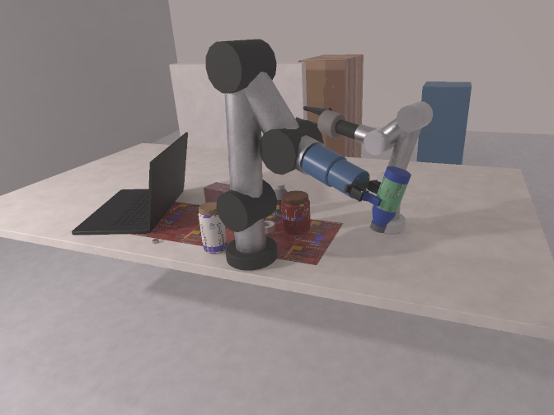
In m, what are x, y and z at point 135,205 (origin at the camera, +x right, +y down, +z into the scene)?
(-0.477, -0.007, 1.421)

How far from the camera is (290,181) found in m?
1.59

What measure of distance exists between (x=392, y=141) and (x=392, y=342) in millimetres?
1023

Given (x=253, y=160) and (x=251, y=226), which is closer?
(x=253, y=160)

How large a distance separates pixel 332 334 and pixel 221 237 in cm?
93.9

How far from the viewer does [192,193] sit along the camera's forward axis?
1536 millimetres

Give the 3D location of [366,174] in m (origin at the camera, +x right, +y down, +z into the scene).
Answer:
(0.177, -0.065, 0.803)

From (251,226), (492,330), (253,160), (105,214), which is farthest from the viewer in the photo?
(492,330)

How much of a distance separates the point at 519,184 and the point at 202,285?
5.193ft

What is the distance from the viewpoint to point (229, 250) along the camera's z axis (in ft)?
3.42

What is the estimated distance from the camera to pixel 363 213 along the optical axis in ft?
4.20

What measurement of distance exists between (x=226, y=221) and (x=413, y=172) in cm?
91.6

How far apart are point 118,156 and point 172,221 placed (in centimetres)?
93.0

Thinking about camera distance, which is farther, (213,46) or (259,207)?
(259,207)

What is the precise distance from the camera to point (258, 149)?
0.93 meters

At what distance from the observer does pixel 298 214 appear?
1.15 m

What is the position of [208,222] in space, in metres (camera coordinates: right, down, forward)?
(-0.175, 0.039, 1.063)

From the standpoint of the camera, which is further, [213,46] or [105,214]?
[105,214]

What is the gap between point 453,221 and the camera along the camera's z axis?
1.19 meters

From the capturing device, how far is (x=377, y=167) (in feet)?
5.53

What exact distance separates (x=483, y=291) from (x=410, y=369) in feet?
2.76

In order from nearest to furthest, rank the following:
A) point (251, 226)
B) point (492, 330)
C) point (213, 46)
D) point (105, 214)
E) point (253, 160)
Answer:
point (213, 46) < point (253, 160) < point (251, 226) < point (105, 214) < point (492, 330)

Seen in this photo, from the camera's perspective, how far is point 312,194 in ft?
4.76
